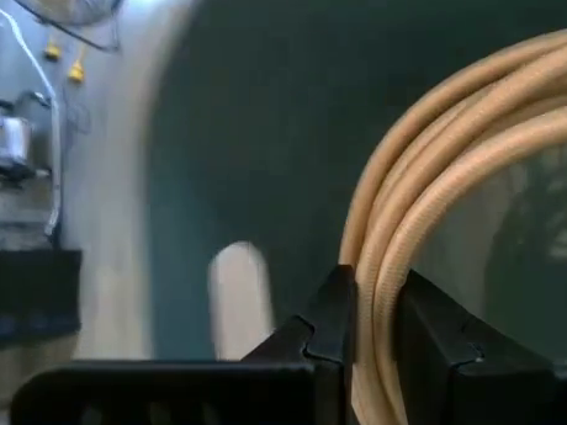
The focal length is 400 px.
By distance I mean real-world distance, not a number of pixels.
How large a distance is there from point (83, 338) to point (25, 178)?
115.1 cm

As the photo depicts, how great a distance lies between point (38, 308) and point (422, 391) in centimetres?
254.7

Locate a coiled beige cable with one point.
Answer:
[480, 158]

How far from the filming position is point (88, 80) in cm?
241.9

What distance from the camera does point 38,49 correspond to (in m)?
2.886

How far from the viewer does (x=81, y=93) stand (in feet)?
8.056

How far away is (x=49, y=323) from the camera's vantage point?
7.383 feet

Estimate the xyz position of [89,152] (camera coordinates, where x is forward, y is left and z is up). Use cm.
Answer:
(236.3, 107.1, 33.7)

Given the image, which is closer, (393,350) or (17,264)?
(393,350)

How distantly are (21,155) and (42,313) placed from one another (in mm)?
1086

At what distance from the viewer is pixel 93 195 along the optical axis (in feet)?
7.550

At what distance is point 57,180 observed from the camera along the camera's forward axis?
258.9cm

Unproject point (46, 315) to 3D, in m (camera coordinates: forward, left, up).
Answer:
(2.240, 1.232, -0.544)

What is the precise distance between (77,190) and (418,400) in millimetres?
2655

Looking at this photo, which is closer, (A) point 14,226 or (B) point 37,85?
(A) point 14,226

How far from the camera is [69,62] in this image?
8.464 feet

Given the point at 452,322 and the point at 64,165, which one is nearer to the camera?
the point at 452,322

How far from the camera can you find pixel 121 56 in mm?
2193
